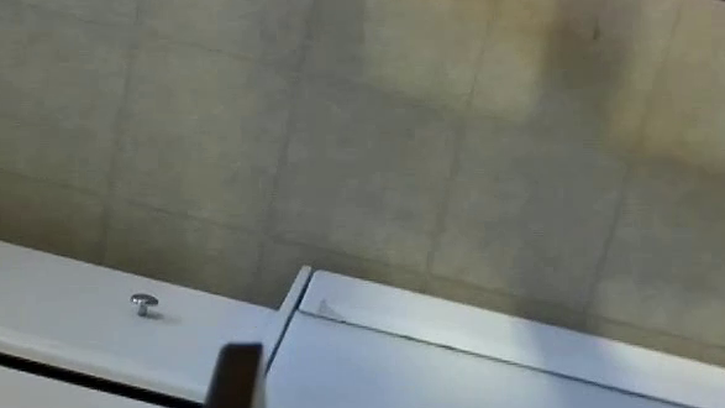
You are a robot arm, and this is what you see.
Operator: What's the z-distance of the spot at (668, 118) from the camera (cm)?
Robot: About 118.2 cm.
Operator: Compute the depth of the spot at (101, 207) in camera coordinates. Report lengths in cm.
Robot: Looks like 124.5 cm.
Operator: Need the closer of the spot at (268, 21) and the spot at (78, 382) to the camera.
Robot: The spot at (78, 382) sits closer.
Operator: how far is it the spot at (720, 213) to the spot at (101, 207)
Report lengths in cm.
Robot: It's about 82.9 cm.
Operator: the camera and the spot at (142, 116) more than 200 cm apart? (yes/no)
Robot: no
Operator: the depth at the spot at (720, 213) (cm)?
Robot: About 119.9 cm.
